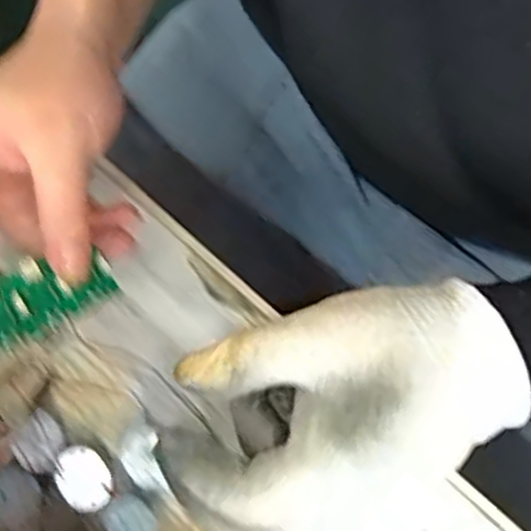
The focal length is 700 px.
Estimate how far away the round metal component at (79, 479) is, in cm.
31.8
